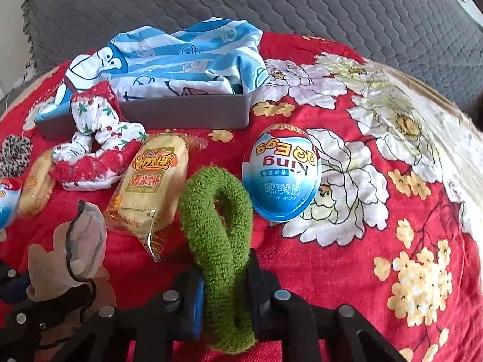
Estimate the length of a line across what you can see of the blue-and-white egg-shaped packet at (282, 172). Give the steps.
Actual span ≈ 5.7 cm
Opposite edges: (264, 130), (300, 214)
Apparent span = sqrt((300 - 264)^2 + (214 - 130)^2) = 91 px
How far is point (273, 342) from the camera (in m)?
0.09
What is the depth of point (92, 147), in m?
0.18
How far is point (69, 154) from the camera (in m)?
0.15
